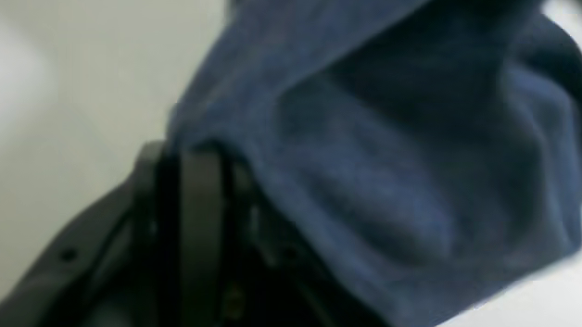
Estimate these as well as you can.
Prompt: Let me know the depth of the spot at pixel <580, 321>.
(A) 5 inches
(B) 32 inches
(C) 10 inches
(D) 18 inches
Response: C

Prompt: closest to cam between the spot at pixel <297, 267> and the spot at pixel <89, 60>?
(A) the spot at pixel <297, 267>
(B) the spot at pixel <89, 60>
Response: A

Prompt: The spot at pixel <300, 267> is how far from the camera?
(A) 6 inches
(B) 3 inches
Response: B

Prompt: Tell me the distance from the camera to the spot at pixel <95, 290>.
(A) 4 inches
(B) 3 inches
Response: B

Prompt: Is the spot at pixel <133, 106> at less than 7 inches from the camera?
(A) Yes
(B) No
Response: B

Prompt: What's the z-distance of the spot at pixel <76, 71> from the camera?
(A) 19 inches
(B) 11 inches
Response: B

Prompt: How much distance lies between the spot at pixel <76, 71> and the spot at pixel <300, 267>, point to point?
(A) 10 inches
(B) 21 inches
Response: A

